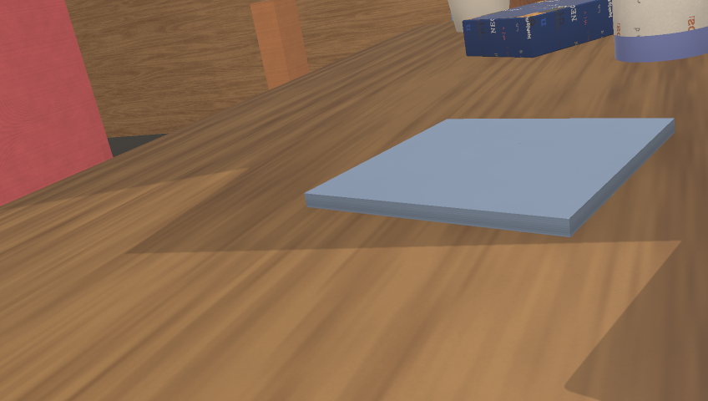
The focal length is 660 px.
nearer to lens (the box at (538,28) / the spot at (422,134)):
spot at (422,134)
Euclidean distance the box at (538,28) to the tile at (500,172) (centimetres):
27.1
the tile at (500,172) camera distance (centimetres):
22.7
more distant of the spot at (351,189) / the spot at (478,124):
spot at (478,124)
